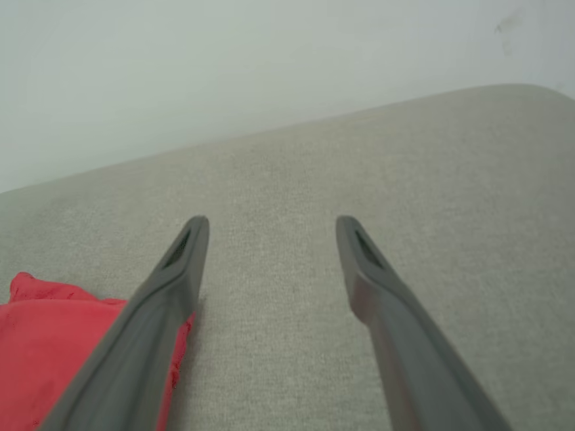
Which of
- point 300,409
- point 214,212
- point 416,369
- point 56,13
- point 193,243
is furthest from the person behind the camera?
point 56,13

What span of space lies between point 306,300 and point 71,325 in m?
0.176

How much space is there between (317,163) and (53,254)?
12.53 inches

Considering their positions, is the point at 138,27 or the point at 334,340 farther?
the point at 138,27

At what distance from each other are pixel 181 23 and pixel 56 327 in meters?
0.513

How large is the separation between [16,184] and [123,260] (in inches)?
28.86

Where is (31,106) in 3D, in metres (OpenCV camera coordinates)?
(-0.546, -0.233, 0.634)

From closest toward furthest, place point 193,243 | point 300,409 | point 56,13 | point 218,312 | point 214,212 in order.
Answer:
point 193,243 → point 300,409 → point 218,312 → point 214,212 → point 56,13

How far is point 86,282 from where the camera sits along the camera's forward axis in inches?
11.91

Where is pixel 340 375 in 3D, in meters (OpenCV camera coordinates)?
(0.033, 0.100, 0.204)

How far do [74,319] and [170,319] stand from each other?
21.6cm

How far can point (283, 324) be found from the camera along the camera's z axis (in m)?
0.231

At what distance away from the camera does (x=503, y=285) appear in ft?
0.731

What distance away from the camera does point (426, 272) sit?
23.9 centimetres

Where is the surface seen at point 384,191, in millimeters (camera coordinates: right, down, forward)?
(91, -23, 306)

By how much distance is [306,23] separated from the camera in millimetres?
529

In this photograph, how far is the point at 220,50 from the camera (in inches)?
21.95

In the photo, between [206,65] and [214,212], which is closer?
[214,212]

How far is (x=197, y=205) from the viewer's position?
1.158 ft

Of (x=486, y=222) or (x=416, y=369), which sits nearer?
(x=416, y=369)

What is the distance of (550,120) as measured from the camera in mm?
348

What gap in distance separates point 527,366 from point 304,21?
545mm

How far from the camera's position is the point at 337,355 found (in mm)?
212
